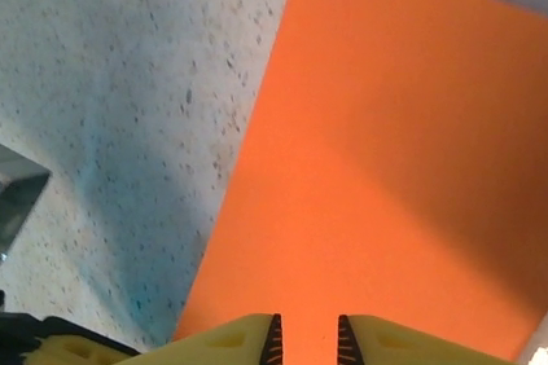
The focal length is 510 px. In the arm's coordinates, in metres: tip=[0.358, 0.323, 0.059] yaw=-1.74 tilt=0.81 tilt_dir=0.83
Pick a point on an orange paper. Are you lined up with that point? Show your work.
Orange paper: at (446, 144)
Going straight down, the gripper lands at: (418, 285)
Offset right in the picture ≈ 0.007 m
Offset up in the picture ≈ 0.035 m
Picture right, in the arm's axes = (cos(yaw), sin(yaw)) = (cos(-1.74), sin(-1.74)) = (-0.168, -0.986)
Picture up, in the arm's axes = (-sin(yaw), cos(yaw)) = (0.986, -0.168)
Move = offset right · picture right + offset up · picture up = 0.007 · (-0.168, -0.986) + 0.035 · (0.986, -0.168) = (0.033, -0.013) m
New position = tip + move = (0.358, 0.323) + (0.033, -0.013) = (0.391, 0.310) m
Distance to move = √(0.033² + (-0.013)²) = 0.035 m
Lined up (within 0.02 m)? 0.035 ≥ 0.02, so no
